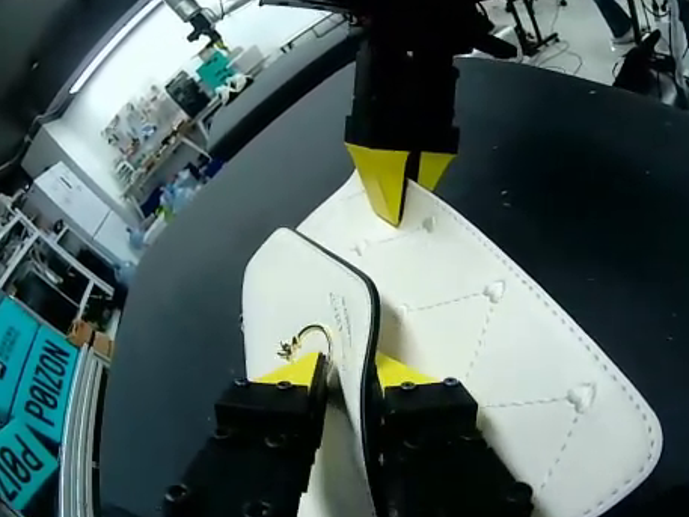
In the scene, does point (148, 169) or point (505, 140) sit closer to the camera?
point (505, 140)

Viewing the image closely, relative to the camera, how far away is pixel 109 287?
2862 mm

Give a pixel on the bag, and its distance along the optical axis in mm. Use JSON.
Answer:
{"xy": [513, 351], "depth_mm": 91}

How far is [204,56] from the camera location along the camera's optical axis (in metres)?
3.489

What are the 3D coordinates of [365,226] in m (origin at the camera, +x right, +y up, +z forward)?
(0.011, 0.017, 0.170)

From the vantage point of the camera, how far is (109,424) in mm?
317

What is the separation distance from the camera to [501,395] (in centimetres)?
8.8

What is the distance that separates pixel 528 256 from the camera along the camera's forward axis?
0.152m

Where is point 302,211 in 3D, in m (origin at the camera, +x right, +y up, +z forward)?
(-0.043, 0.047, 0.320)

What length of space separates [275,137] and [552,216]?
1.674 feet

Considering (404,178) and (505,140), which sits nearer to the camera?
(404,178)

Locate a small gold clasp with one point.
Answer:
[287,351]

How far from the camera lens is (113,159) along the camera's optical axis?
12.064 feet

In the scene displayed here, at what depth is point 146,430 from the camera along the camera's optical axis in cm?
25.7

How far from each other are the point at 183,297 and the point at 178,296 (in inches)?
0.81

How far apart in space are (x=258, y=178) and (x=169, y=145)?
166.44 inches

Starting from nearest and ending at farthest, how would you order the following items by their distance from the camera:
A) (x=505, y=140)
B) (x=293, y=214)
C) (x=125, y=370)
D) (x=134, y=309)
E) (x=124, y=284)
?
(x=505, y=140) < (x=293, y=214) < (x=125, y=370) < (x=134, y=309) < (x=124, y=284)

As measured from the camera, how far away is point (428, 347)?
0.117m

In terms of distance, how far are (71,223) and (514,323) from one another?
4208mm
